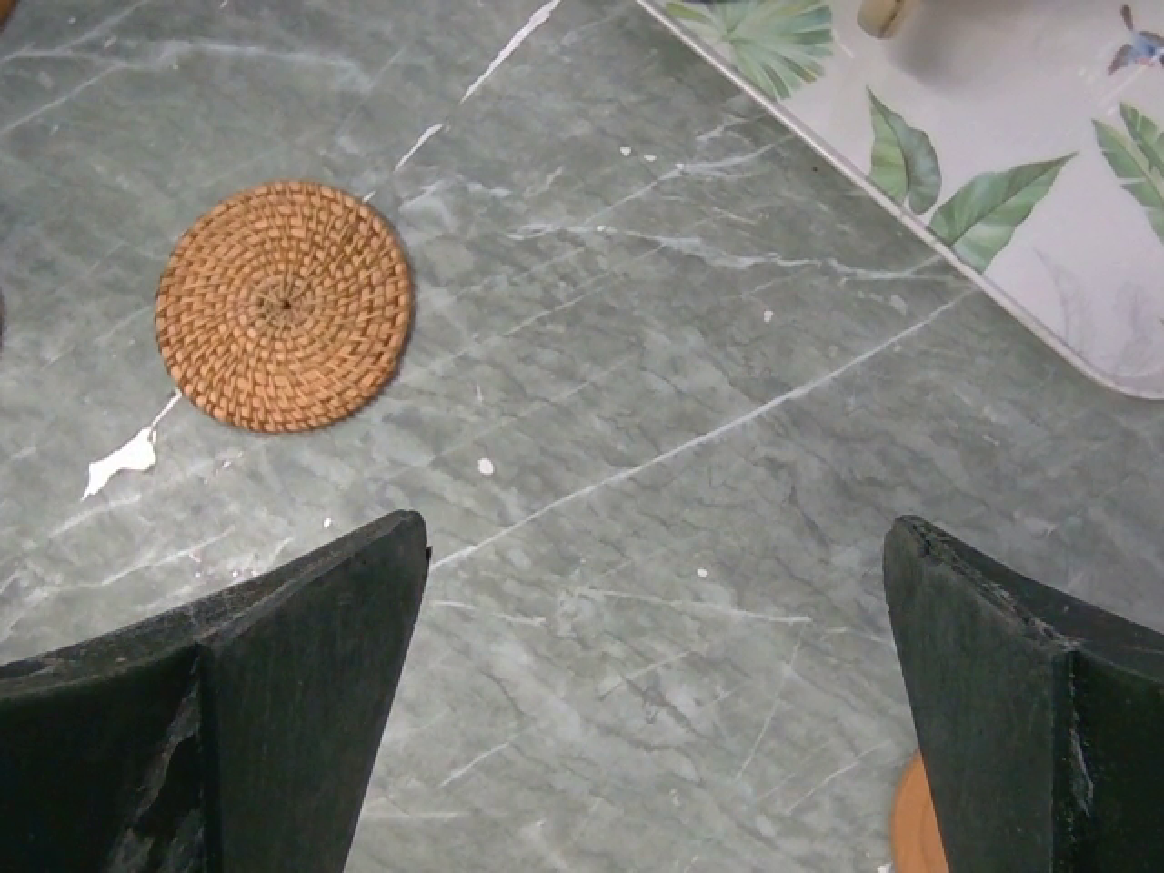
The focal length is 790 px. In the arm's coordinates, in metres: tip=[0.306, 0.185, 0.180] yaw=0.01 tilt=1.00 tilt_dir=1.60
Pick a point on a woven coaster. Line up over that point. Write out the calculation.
Woven coaster: pixel (286, 280)
Where the gripper would land: (682, 534)
Error right in the picture: about -0.165 m
Error up in the picture: about 0.104 m
Picture right, in the arm's axes = (cos(yaw), sin(yaw)) = (cos(0.01), sin(0.01)) = (1.000, 0.010)
Picture up, in the arm's axes = (-sin(yaw), cos(yaw)) = (-0.010, 1.000)
Move = error right * picture right + error up * picture up = -0.165 * (1.000, 0.010) + 0.104 * (-0.010, 1.000) = (-0.166, 0.102) m
Target = tip + move = (0.306, 0.185) + (-0.166, 0.102) = (0.140, 0.287) m
Distance to move = sqrt((-0.166)^2 + 0.102^2) = 0.195 m
Lined up before moving (within 0.02 m)? 0.195 >= 0.02, so no
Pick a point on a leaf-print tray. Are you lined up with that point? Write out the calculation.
Leaf-print tray: pixel (1143, 153)
Where the gripper would land: (682, 534)
Error right in the picture: about 0.192 m
Error up in the picture: about 0.158 m
Picture right, in the arm's axes = (cos(yaw), sin(yaw)) = (cos(0.01), sin(0.01)) = (1.000, 0.010)
Picture up, in the arm's axes = (-sin(yaw), cos(yaw)) = (-0.010, 1.000)
Move = error right * picture right + error up * picture up = 0.192 * (1.000, 0.010) + 0.158 * (-0.010, 1.000) = (0.190, 0.160) m
Target = tip + move = (0.306, 0.185) + (0.190, 0.160) = (0.496, 0.345) m
Distance to move = sqrt(0.190^2 + 0.160^2) = 0.248 m
Lined up (within 0.02 m)? 0.248 >= 0.02, so no
